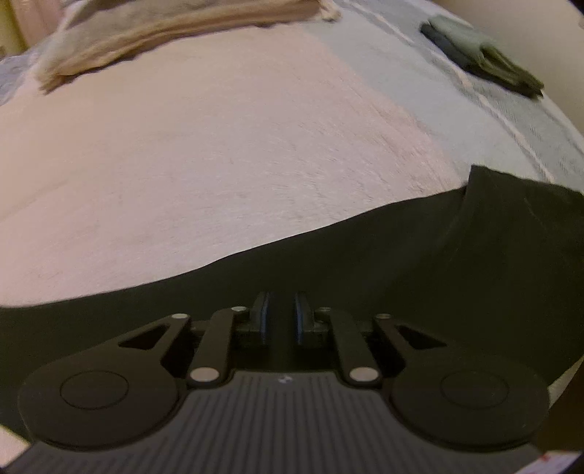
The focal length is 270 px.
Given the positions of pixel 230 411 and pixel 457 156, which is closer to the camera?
pixel 230 411

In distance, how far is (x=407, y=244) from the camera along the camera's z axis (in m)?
0.195

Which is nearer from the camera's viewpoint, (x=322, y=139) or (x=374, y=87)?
(x=322, y=139)

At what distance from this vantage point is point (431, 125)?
316 millimetres

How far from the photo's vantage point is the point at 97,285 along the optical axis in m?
0.202

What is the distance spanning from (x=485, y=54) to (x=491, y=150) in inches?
13.37

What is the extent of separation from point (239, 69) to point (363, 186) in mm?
283

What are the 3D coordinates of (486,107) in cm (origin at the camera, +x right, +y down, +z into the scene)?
(37.5, -23.3, 36.8)

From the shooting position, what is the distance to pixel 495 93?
409mm

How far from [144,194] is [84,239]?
3.23 inches

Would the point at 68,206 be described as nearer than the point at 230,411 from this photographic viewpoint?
No

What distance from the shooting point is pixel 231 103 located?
0.323 metres

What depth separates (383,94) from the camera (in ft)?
1.135

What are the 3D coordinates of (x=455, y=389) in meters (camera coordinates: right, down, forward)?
(0.041, 0.038, 0.048)

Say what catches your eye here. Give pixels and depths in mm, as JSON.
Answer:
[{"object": "pink blanket", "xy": [204, 153], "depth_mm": 278}, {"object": "rumpled tan cloth", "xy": [120, 47], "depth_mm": 394}, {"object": "black pants", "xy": [328, 255], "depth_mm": 188}]

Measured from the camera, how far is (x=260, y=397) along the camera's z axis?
0.054 metres

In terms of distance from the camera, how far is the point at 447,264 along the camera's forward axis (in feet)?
0.612

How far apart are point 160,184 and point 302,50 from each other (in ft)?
1.151
